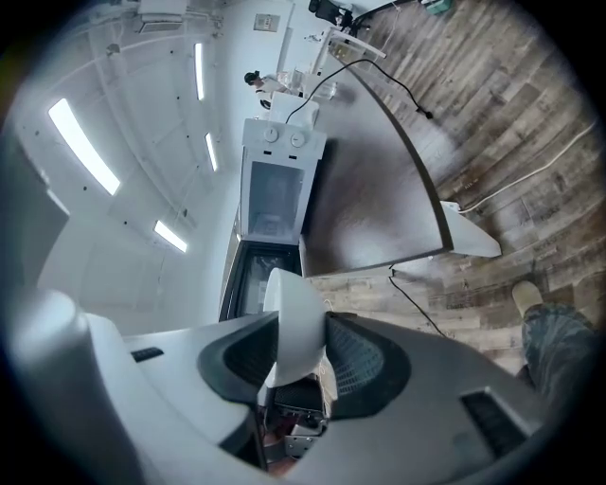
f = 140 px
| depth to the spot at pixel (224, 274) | 145.1 inches |
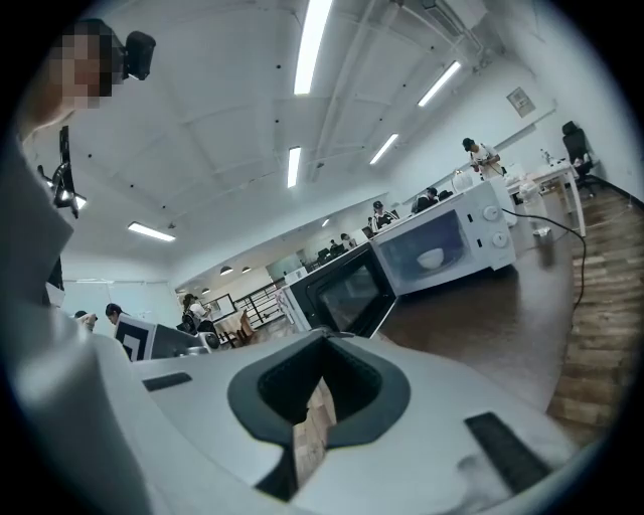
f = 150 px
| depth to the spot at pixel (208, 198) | 121.0 inches |
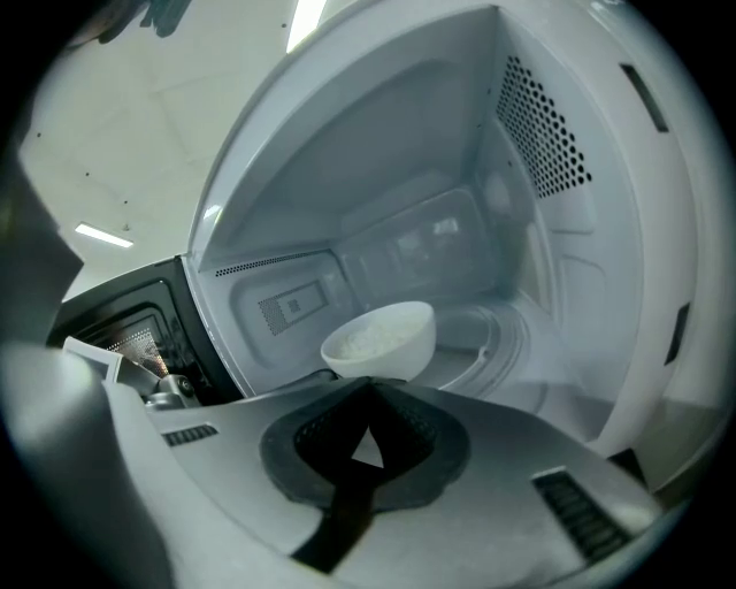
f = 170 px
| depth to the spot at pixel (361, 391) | 3.7 inches |
